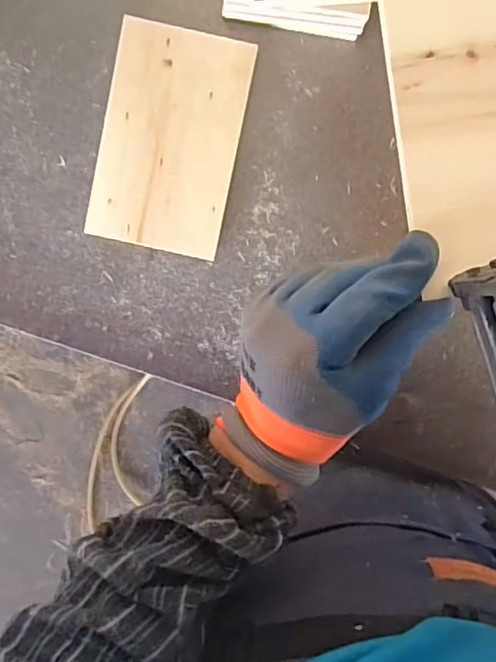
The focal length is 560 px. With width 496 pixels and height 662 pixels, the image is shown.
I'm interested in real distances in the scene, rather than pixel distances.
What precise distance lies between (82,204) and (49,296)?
0.089m

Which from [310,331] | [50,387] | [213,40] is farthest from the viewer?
[50,387]

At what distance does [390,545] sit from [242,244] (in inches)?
10.68

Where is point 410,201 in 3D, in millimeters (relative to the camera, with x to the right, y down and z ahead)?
(90, -72, 306)

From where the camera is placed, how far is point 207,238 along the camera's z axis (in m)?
0.490

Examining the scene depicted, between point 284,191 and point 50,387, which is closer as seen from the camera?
point 284,191

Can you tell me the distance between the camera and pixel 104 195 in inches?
19.20

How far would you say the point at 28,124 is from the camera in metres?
0.494

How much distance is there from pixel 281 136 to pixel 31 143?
0.717 ft

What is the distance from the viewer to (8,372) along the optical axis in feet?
4.363

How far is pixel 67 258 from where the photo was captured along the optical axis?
50.8cm

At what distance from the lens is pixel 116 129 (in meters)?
0.481

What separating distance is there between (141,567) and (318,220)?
317 millimetres

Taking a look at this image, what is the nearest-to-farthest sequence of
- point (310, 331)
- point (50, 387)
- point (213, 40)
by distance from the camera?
point (310, 331) < point (213, 40) < point (50, 387)

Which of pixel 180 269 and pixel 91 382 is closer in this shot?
pixel 180 269

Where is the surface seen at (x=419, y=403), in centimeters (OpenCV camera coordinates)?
(15.9, 6.7, 51.7)

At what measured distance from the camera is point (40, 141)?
494 mm

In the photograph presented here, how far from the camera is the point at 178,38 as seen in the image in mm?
474

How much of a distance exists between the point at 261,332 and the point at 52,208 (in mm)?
291

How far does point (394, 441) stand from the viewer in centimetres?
52.5

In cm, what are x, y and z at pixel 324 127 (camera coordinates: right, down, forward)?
(6.7, -17.8, 48.7)

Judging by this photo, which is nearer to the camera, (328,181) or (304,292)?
(304,292)

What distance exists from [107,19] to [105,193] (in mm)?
152
